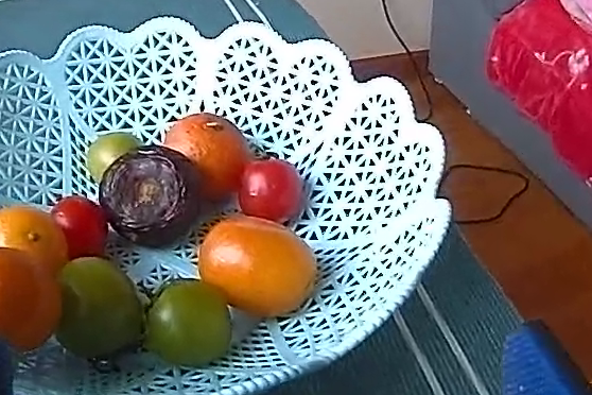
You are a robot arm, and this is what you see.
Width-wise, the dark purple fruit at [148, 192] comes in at 4.0 centimetres.
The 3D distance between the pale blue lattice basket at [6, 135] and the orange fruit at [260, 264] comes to 14.1 centimetres.
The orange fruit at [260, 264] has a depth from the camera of 22.1 centimetres.
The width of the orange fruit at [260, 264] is 4.2 centimetres.
